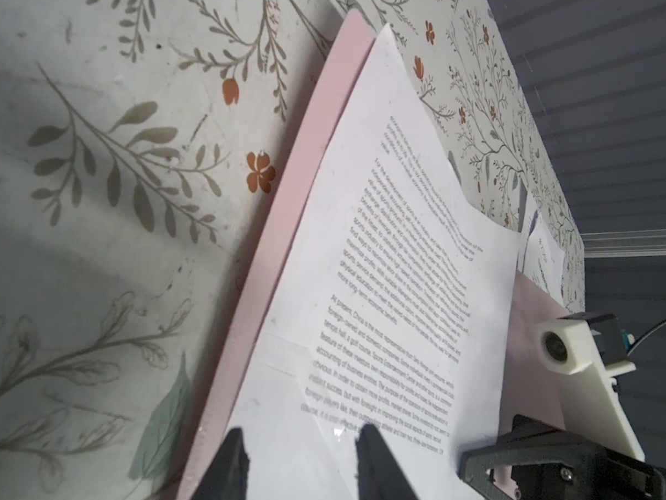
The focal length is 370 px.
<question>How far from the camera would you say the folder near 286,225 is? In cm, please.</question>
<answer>15.4</answer>
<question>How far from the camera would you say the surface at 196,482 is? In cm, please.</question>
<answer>12.2</answer>
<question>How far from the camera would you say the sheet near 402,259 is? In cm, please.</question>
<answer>21.9</answer>
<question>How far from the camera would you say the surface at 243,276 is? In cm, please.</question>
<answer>14.1</answer>
